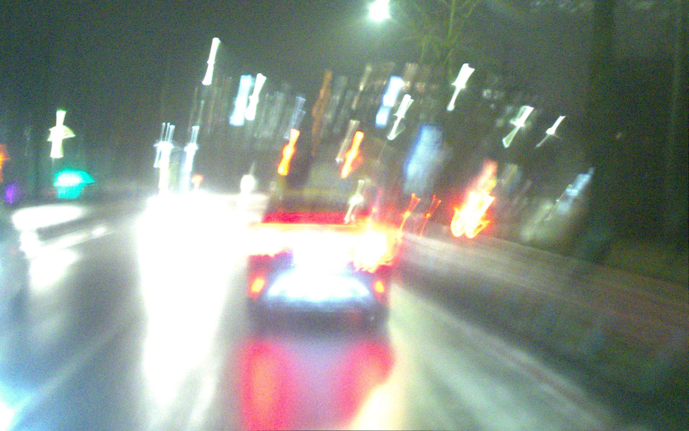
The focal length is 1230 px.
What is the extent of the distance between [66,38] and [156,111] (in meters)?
25.1

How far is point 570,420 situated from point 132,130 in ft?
186

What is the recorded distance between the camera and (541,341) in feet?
41.5

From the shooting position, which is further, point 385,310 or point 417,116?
point 417,116

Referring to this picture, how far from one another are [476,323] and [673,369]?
15.1 feet

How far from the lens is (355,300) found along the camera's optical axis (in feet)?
44.3

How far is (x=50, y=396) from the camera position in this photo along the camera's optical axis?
9.53m

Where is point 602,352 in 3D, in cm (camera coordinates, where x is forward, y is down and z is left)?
(1189, 136, -252)

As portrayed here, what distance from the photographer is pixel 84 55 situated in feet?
128

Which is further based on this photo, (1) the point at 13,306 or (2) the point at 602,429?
(1) the point at 13,306

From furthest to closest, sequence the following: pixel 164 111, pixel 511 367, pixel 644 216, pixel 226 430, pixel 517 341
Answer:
pixel 164 111
pixel 644 216
pixel 517 341
pixel 511 367
pixel 226 430

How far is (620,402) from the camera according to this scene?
917 cm

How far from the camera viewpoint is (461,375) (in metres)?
10.8

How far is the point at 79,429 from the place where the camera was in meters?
8.10

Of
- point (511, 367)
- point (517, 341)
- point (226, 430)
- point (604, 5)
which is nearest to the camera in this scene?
point (226, 430)

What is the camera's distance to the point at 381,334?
535 inches

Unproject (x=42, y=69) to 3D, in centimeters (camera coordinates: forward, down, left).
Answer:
(3800, -433, 926)

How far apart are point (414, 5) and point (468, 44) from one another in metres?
1.45

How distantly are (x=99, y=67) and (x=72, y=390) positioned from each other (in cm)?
3062

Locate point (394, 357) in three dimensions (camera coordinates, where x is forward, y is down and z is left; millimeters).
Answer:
(13543, 1594, -572)

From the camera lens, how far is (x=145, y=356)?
1149 centimetres

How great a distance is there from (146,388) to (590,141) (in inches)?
271

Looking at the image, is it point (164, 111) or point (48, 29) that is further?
point (164, 111)
